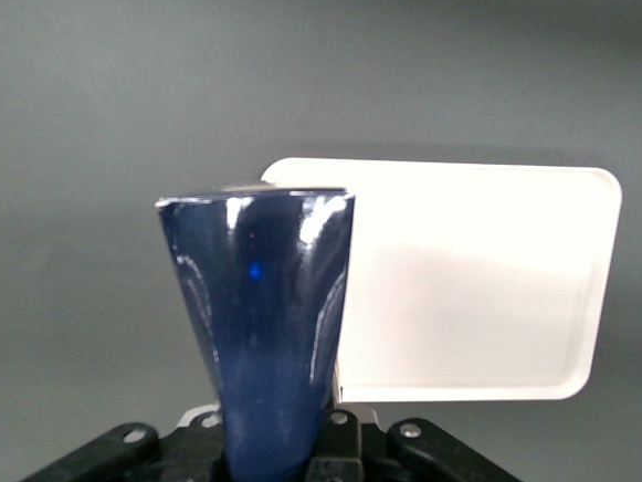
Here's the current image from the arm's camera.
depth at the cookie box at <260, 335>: 4 in
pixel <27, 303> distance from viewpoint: 15 in
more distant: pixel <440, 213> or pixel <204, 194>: pixel <440, 213>
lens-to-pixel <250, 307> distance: 4 in
